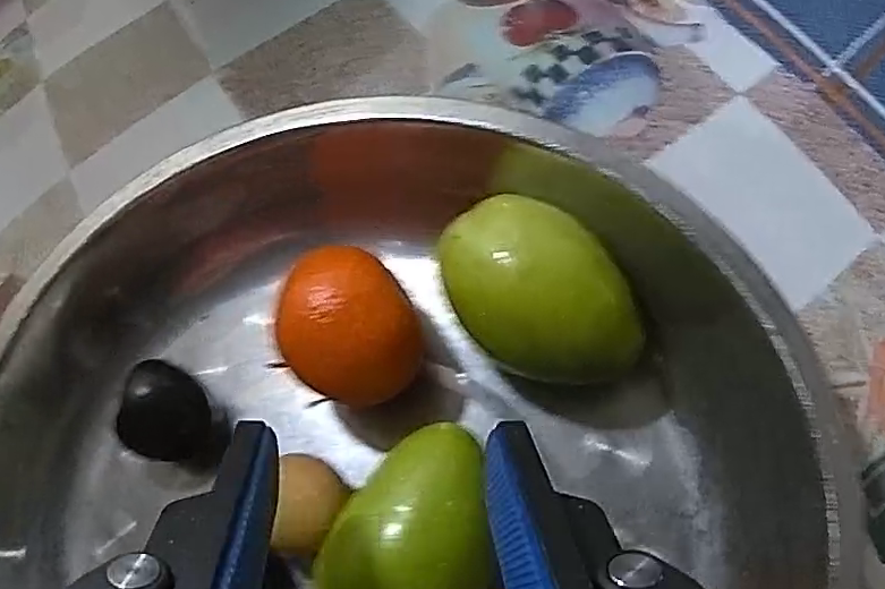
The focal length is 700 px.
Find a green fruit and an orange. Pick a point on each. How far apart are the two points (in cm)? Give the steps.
Green fruit: pixel (533, 284), depth: about 15.0 cm
Orange: pixel (350, 335), depth: about 15.8 cm
Offset across the image: about 4.2 cm
Depth offset = 15.8 - 15.0 = 0.8 cm
Total distance = sqrt(offset across the image^2 + depth offset^2) = sqrt(4.2^2 + 0.8^2) = 4.3 cm
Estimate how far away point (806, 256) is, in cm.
16.6
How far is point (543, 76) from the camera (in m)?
0.211
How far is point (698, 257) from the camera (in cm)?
14.5
